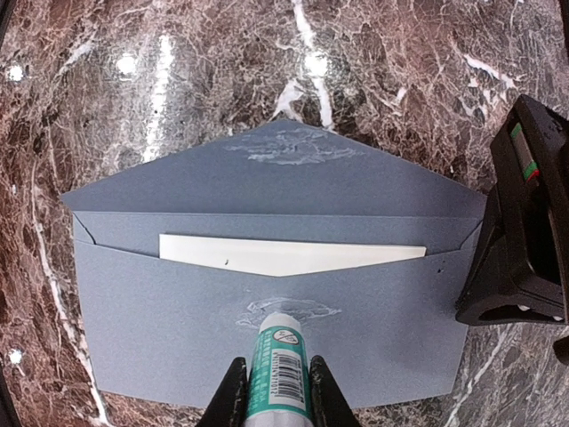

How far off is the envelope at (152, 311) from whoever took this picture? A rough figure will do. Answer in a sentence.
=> The depth at the envelope at (152, 311) is 14cm.
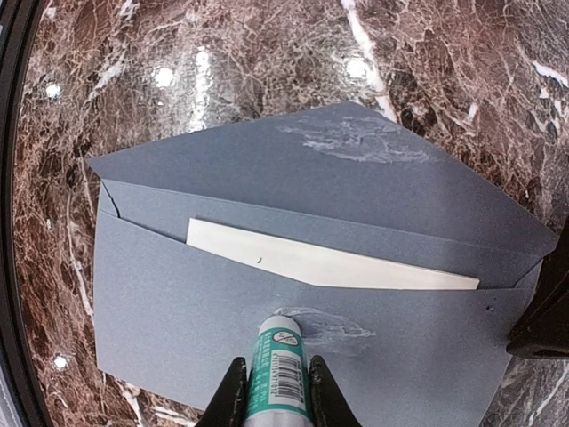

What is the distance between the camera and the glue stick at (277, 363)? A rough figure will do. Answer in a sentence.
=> Measured from the camera, the glue stick at (277, 363) is 8cm away.
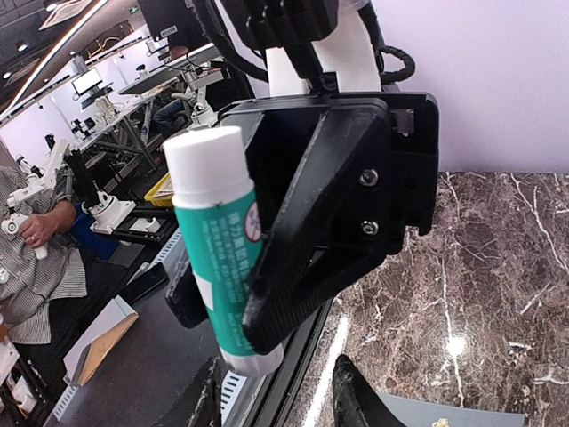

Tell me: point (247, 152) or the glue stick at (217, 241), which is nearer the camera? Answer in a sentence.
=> Between point (247, 152) and the glue stick at (217, 241), the one that comes first in depth is the glue stick at (217, 241).
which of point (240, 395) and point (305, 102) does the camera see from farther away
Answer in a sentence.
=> Between point (240, 395) and point (305, 102), the greater distance from the camera belongs to point (240, 395).
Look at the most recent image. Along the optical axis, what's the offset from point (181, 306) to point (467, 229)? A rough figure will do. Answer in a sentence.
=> The depth of point (467, 229) exceeds that of point (181, 306) by 42cm.
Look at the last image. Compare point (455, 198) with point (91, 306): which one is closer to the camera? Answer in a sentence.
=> Of point (455, 198) and point (91, 306), the lower depth value goes to point (455, 198).
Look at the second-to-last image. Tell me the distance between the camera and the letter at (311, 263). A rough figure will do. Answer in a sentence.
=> The camera's distance to the letter at (311, 263) comes out to 12cm.
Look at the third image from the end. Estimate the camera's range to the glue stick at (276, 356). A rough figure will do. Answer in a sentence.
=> The depth at the glue stick at (276, 356) is 9cm.
